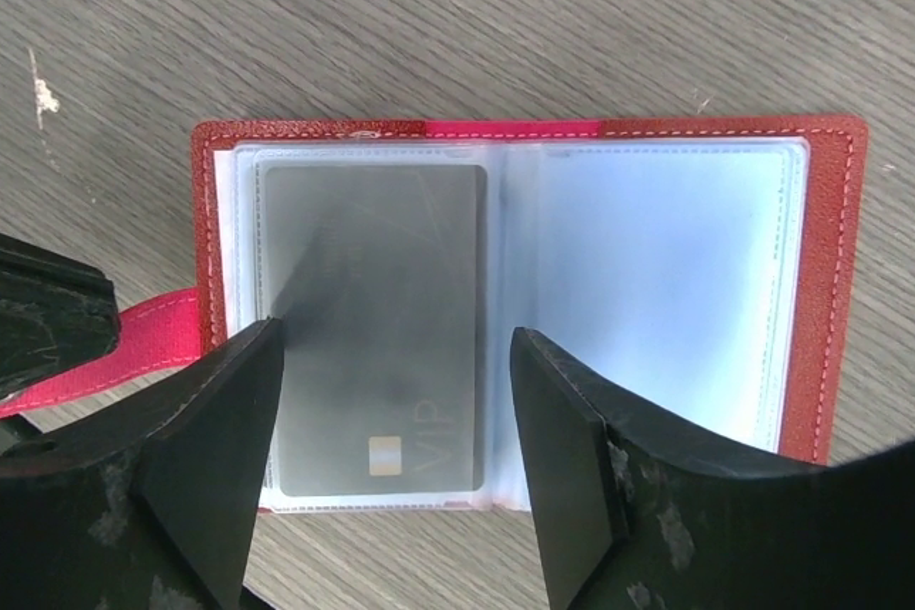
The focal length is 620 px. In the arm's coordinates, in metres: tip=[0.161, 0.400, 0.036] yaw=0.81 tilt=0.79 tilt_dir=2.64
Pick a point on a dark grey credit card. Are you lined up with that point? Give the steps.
Dark grey credit card: pixel (371, 233)
Where the gripper would land if it went straight down: (395, 335)
Gap right in the picture ≈ -0.005 m
Gap up in the picture ≈ 0.026 m
Picture right, in the arm's axes = (cos(yaw), sin(yaw)) = (cos(0.81), sin(0.81)) = (0.689, 0.724)
Picture up, in the arm's axes = (-sin(yaw), cos(yaw)) = (-0.724, 0.689)
Move = gap right × picture right + gap up × picture up = -0.005 × (0.689, 0.724) + 0.026 × (-0.724, 0.689) = (-0.022, 0.014) m
Target = tip + move = (0.161, 0.400) + (-0.022, 0.014) = (0.139, 0.414) m
Distance to move = √((-0.022)² + 0.014²) = 0.026 m
Lined up (within 0.02 m)? 0.026 ≥ 0.02, so no
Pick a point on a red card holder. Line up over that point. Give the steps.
Red card holder: pixel (175, 329)
Where the gripper would land if it went straight down: (395, 335)
Gap right in the picture ≈ -0.056 m
Gap up in the picture ≈ 0.001 m
Picture right, in the arm's axes = (cos(yaw), sin(yaw)) = (cos(0.81), sin(0.81)) = (0.689, 0.724)
Picture up, in the arm's axes = (-sin(yaw), cos(yaw)) = (-0.724, 0.689)
Move = gap right × picture right + gap up × picture up = -0.056 × (0.689, 0.724) + 0.001 × (-0.724, 0.689) = (-0.039, -0.040) m
Target = tip + move = (0.161, 0.400) + (-0.039, -0.040) = (0.122, 0.360) m
Distance to move = √((-0.039)² + (-0.040)²) = 0.056 m
Lined up already (within 0.02 m)? 0.056 ≥ 0.02, so no
